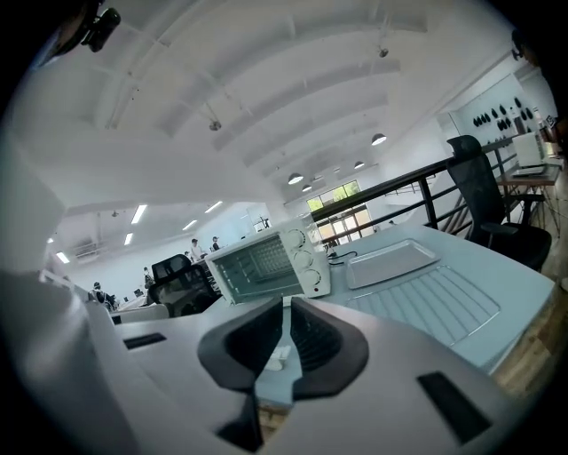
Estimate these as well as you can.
camera-to-pixel 238,293 distance:
21.3 in
pixel 200,133 depth from viewpoint:
87.4 in
pixel 201,185 camera range:
99.8 in
